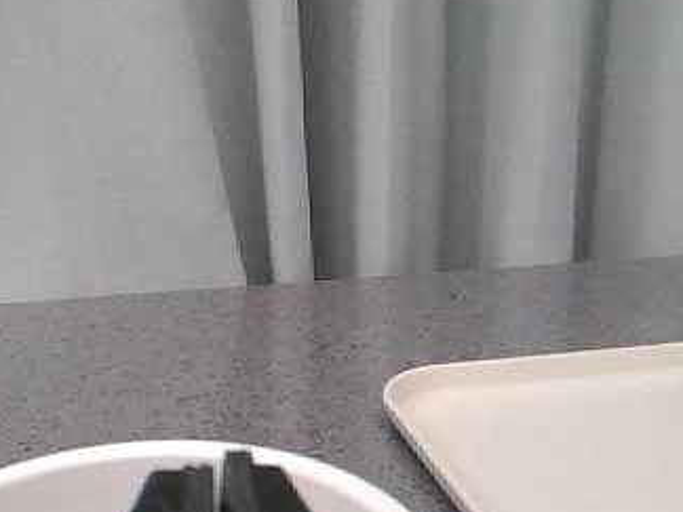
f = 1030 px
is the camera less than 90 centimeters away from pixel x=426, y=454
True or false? true
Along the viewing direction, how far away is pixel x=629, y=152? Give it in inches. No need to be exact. approximately 28 inches
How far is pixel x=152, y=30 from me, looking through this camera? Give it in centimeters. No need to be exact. approximately 60 centimeters
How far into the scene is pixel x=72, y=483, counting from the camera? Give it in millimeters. approximately 197 millimeters
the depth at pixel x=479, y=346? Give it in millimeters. approximately 530 millimeters
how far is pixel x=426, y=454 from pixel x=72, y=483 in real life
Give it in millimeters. approximately 200 millimeters
